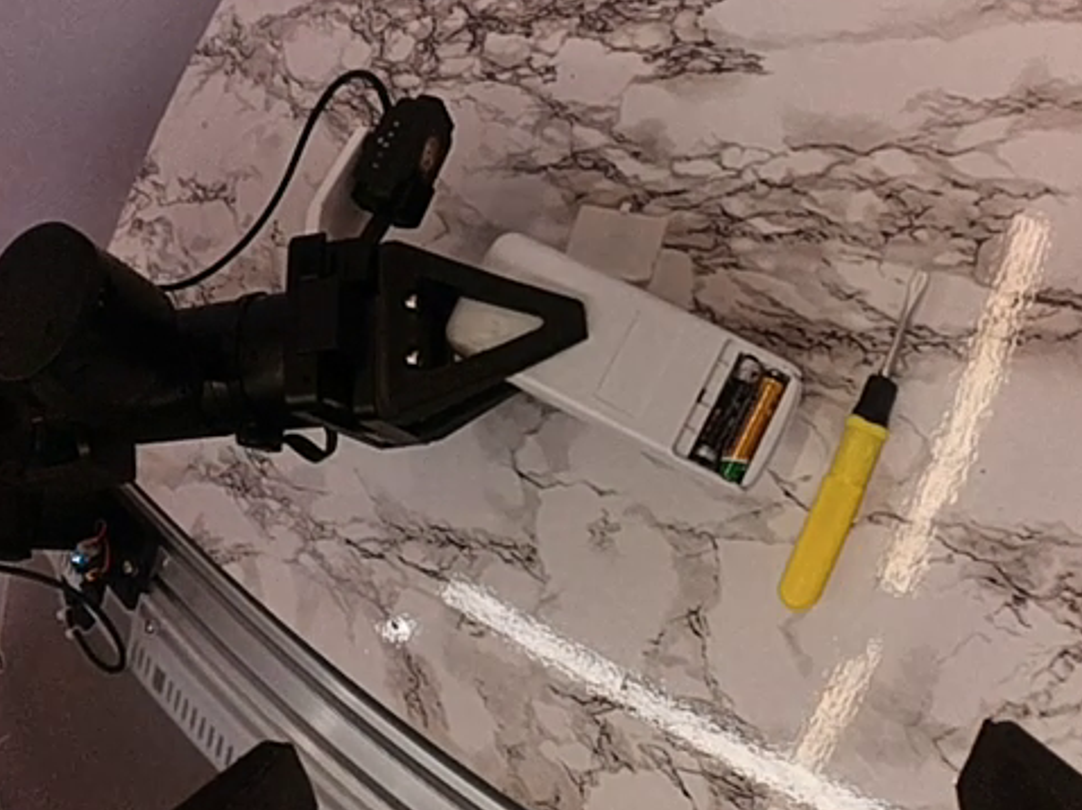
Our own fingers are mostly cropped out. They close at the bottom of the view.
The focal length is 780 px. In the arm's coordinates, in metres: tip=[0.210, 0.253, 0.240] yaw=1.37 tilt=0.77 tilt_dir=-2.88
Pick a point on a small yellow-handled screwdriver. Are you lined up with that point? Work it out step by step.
Small yellow-handled screwdriver: pixel (838, 496)
Where the gripper would land if lowered straight down: (854, 625)
Gap right in the picture ≈ -0.004 m
Gap up in the picture ≈ 0.052 m
Picture right, in the arm's axes = (cos(yaw), sin(yaw)) = (cos(1.37), sin(1.37)) = (0.199, 0.980)
Picture up, in the arm's axes = (-sin(yaw), cos(yaw)) = (-0.980, 0.199)
Move = gap right × picture right + gap up × picture up = -0.004 × (0.199, 0.980) + 0.052 × (-0.980, 0.199) = (-0.052, 0.006) m
New position = tip + move = (0.210, 0.253) + (-0.052, 0.006) = (0.158, 0.259) m
Length of the move = √((-0.052)² + 0.006²) = 0.052 m
Lined up (within 0.02 m)? 0.052 ≥ 0.02, so no
